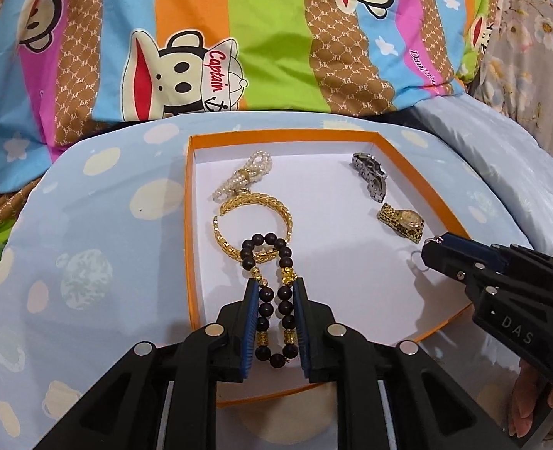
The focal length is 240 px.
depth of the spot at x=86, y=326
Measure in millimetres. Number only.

107

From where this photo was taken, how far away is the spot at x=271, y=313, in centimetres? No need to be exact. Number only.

12

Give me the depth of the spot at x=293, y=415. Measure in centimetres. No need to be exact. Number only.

9

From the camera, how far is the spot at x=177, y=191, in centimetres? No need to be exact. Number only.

19

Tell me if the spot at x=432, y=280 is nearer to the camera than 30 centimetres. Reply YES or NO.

YES

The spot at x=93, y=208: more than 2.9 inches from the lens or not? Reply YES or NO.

YES

